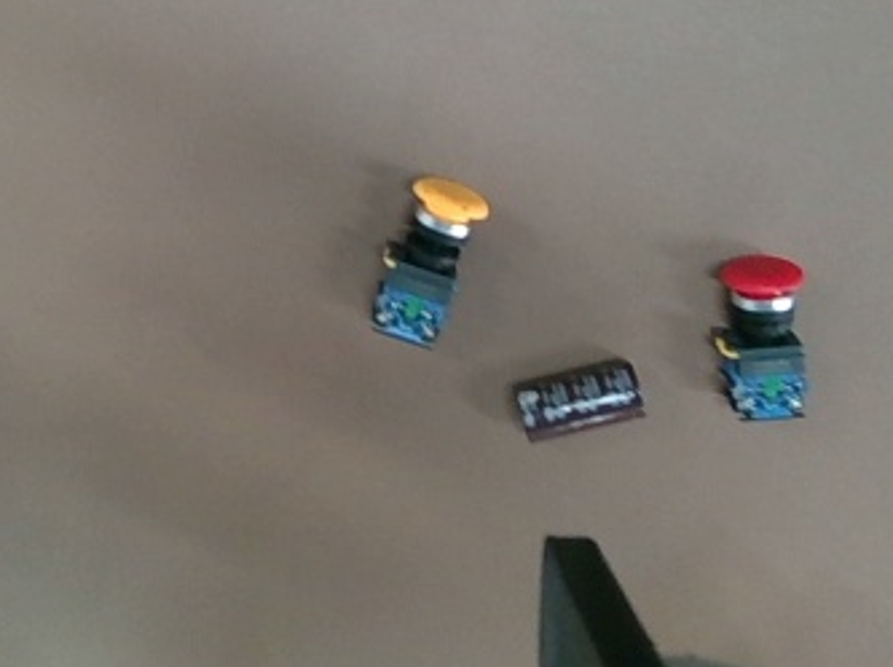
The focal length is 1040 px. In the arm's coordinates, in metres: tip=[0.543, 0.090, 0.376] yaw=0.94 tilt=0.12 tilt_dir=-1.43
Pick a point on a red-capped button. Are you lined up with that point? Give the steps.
Red-capped button: pixel (765, 338)
Where the gripper would land: (351, 157)
Gap right in the picture ≈ 0.205 m
Gap up in the picture ≈ -0.088 m
Picture right, in the arm's axes = (cos(yaw), sin(yaw)) = (cos(0.94), sin(0.94)) = (0.590, 0.808)
Picture up, in the arm's axes = (-sin(yaw), cos(yaw)) = (-0.808, 0.590)
Move = gap right * picture right + gap up * picture up = 0.205 * (0.590, 0.808) + (-0.088) * (-0.808, 0.590) = (0.192, 0.114) m
Target = tip + move = (0.543, 0.090) + (0.192, 0.114) = (0.735, 0.204) m
Distance to move = sqrt(0.192^2 + 0.114^2) = 0.223 m
Lined up (within 0.02 m)? 0.223 >= 0.02, so no
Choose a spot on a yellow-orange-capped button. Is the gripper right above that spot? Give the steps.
Yellow-orange-capped button: pixel (425, 266)
Where the gripper would land: (351, 157)
Gap right in the picture ≈ 0.037 m
Gap up in the picture ≈ -0.052 m
Picture right, in the arm's axes = (cos(yaw), sin(yaw)) = (cos(0.94), sin(0.94)) = (0.590, 0.808)
Picture up, in the arm's axes = (-sin(yaw), cos(yaw)) = (-0.808, 0.590)
Move = gap right * picture right + gap up * picture up = 0.037 * (0.590, 0.808) + (-0.052) * (-0.808, 0.590) = (0.064, -0.001) m
Target = tip + move = (0.543, 0.090) + (0.064, -0.001) = (0.607, 0.089) m
Distance to move = sqrt(0.064^2 + (-0.001)^2) = 0.064 m
Lined up (within 0.02 m)? 0.064 >= 0.02, so no
